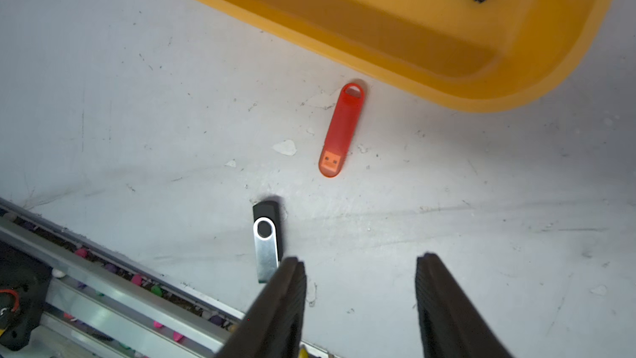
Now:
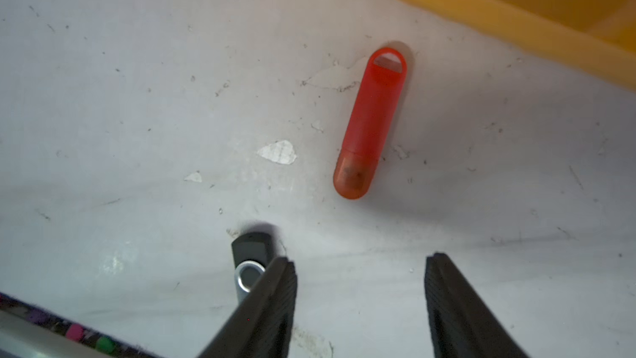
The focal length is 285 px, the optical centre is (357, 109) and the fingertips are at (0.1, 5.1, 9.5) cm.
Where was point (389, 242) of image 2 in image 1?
[355, 209]
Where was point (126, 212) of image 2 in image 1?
[186, 186]
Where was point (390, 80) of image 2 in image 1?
[355, 103]
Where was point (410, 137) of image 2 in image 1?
[367, 138]
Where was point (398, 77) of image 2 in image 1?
[360, 101]
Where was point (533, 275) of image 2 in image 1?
[448, 233]
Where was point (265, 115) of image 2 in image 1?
[278, 124]
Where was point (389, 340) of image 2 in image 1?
[354, 280]
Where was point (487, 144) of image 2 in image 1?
[416, 144]
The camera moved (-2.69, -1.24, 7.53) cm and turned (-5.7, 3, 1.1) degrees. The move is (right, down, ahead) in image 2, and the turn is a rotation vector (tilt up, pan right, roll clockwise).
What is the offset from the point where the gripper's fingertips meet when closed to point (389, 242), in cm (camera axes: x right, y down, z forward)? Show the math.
In image 1: (355, 209)
Lens distortion: small
Without the rotation = (355, 209) rotated by (5.7, -3, -1.1) degrees = (342, 178)
Disparity in y = 178 − 242 = -64 px
Pixels from centre = 178 − 109 = 69 px
Depth = (focal length × move down − pixels from centre × move ahead) / disparity = (285 × (-1.24) − 69 × 7.53) / (-64) = (-353.4 − 519.57) / (-64) = -872.97 / (-64) = 13.6 cm
Right of the camera ≈ 1.5 cm
Down from the camera ≈ 5.9 cm
Offset = (right, down, depth) − fingertips = (1.5, 5.9, 13.6) − (0.1, 5.1, 9.5) = (1.4, 0.8, 4.1) cm
Between the fingers? no
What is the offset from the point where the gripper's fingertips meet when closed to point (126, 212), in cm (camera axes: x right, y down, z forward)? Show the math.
In image 1: (186, 186)
Lens distortion: small
Without the rotation = (186, 186) rotated by (5.7, -3, -1.1) degrees = (170, 162)
Disparity in y = 162 − 212 = -50 px
Pixels from centre = 162 − 109 = 53 px
Depth = (focal length × move down − pixels from centre × move ahead) / disparity = (285 × (-1.24) − 53 × 7.53) / (-50) = (-353.4 − 399.09) / (-50) = -752.49 / (-50) = 15.0 cm
Right of the camera ≈ -12.2 cm
Down from the camera ≈ 5.0 cm
Offset = (right, down, depth) − fingertips = (-12.2, 5.0, 15.0) − (0.1, 5.1, 9.5) = (-12.3, -0.1, 5.5) cm
Between the fingers? no
